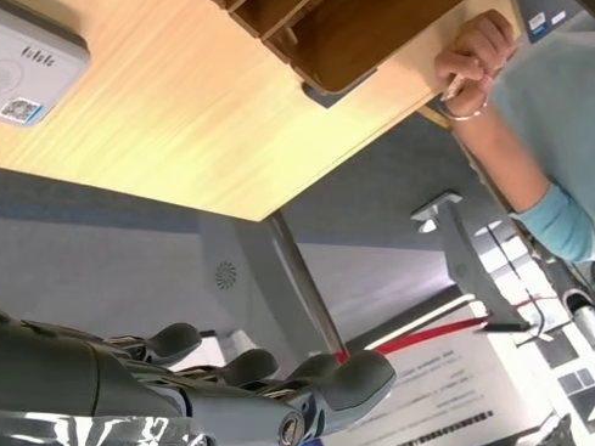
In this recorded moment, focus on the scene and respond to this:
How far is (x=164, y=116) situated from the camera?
1.630 ft

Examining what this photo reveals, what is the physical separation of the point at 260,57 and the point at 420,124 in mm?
2253

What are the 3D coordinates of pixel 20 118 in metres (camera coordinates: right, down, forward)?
(-0.208, -0.079, 0.380)

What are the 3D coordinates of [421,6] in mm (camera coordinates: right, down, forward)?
(71, -125, 309)

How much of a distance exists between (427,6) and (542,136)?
74.5cm

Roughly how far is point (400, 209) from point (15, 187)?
2538mm

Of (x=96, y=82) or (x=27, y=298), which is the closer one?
(x=96, y=82)

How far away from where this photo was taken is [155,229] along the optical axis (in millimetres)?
2368

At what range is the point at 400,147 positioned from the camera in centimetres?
277.4

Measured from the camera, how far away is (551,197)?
2.959 feet

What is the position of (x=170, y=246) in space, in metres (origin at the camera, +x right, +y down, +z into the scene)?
(-0.633, 0.116, 2.580)

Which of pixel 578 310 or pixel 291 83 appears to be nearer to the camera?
pixel 291 83

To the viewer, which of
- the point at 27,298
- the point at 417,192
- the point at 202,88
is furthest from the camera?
the point at 417,192

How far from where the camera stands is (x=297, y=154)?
0.682 m

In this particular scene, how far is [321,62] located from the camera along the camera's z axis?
337 mm

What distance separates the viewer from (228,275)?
1.724 meters

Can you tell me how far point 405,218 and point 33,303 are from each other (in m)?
2.516

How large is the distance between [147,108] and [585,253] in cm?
79.5

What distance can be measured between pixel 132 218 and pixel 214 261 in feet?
2.063

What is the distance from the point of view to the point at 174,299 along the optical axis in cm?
321.2

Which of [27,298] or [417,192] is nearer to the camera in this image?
[27,298]

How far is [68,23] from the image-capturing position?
36.1 centimetres

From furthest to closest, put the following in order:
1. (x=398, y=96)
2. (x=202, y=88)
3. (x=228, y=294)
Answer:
(x=228, y=294), (x=398, y=96), (x=202, y=88)
